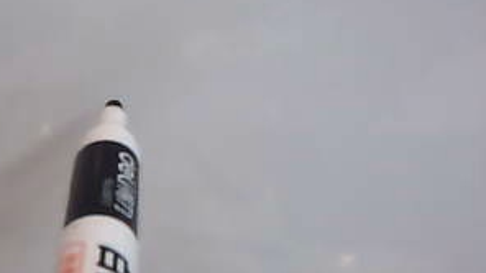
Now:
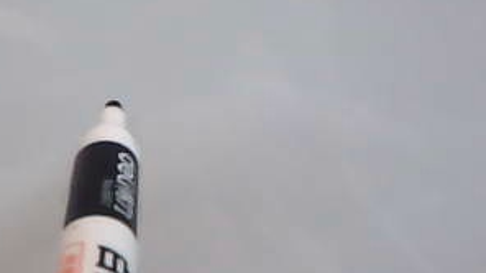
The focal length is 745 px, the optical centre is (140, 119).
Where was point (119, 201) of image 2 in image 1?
on the gripper
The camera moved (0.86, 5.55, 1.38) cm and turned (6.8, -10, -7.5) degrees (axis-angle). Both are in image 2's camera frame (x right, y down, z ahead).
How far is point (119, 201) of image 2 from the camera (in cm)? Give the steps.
Same point in image 1: it moves with the camera, so can't triangulate
Depth by eye ~ 13.5 cm
